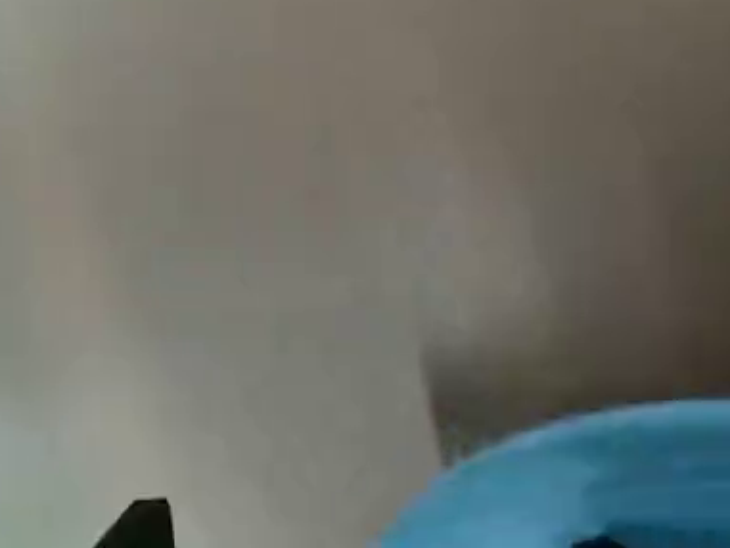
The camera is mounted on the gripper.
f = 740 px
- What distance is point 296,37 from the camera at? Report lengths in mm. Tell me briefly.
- Approximately 162 mm.
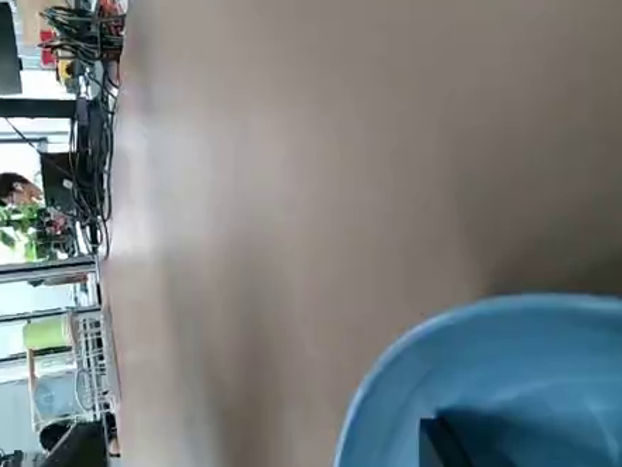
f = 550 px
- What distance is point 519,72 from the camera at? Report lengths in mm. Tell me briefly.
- Approximately 125 mm.
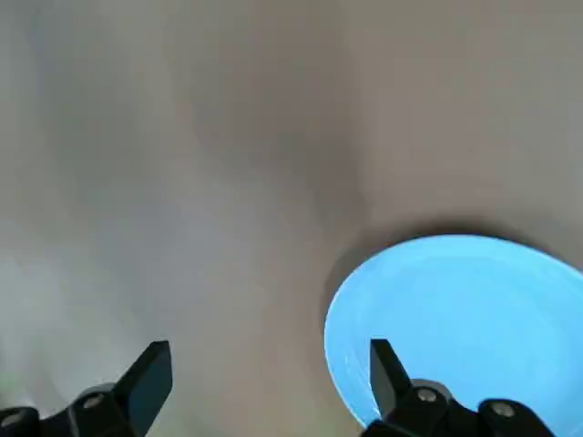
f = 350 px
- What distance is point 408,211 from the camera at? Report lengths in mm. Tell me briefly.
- Approximately 252 mm.
